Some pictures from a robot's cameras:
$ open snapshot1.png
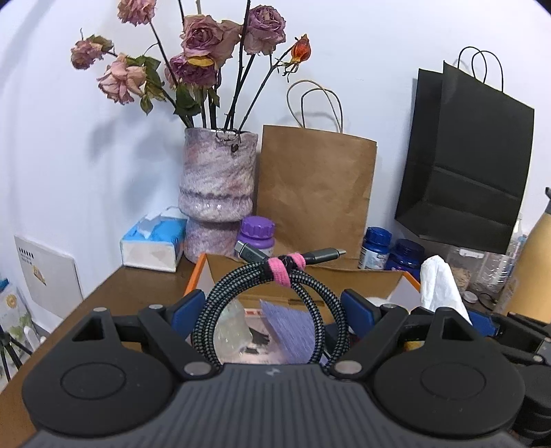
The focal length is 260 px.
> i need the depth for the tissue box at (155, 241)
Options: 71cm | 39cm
39cm
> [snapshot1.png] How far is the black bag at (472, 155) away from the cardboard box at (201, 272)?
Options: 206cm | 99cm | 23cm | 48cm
48cm
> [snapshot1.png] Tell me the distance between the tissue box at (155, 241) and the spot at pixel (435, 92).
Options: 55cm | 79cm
55cm
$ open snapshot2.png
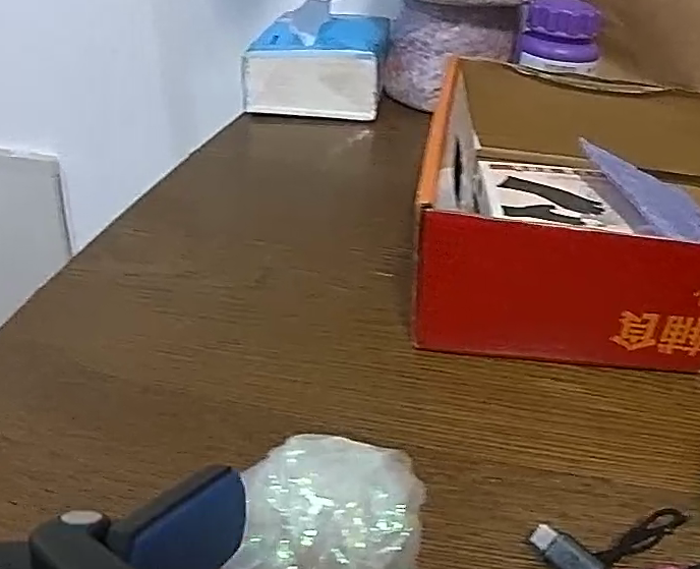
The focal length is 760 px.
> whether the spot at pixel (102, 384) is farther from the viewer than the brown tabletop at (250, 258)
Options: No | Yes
No
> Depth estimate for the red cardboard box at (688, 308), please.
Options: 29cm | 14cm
29cm
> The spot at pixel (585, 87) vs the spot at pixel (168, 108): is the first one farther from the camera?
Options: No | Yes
No
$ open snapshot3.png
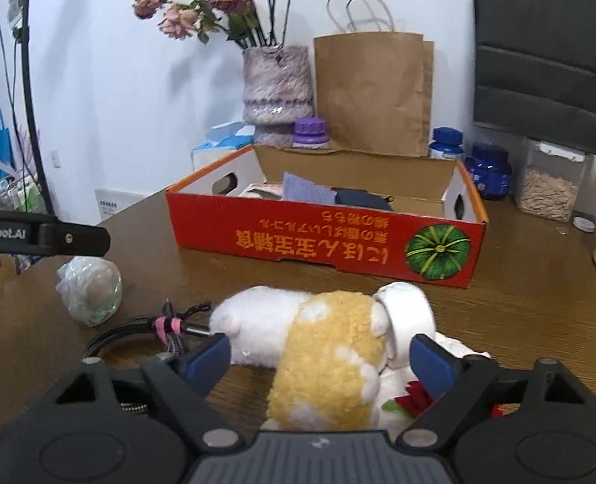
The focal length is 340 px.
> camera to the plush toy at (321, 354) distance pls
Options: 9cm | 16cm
16cm
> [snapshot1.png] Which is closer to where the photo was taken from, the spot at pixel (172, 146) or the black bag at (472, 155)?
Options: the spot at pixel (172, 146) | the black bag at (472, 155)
the black bag at (472, 155)
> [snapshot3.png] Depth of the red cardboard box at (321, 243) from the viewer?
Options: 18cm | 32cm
32cm
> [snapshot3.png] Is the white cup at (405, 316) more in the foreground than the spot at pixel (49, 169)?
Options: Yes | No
Yes
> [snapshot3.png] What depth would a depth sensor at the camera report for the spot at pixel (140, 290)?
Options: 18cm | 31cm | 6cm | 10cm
31cm
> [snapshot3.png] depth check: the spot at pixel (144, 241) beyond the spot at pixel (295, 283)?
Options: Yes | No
Yes
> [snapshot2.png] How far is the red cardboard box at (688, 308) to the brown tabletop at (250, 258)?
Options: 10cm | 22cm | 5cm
22cm
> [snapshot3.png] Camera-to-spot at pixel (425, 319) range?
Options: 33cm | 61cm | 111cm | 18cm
18cm
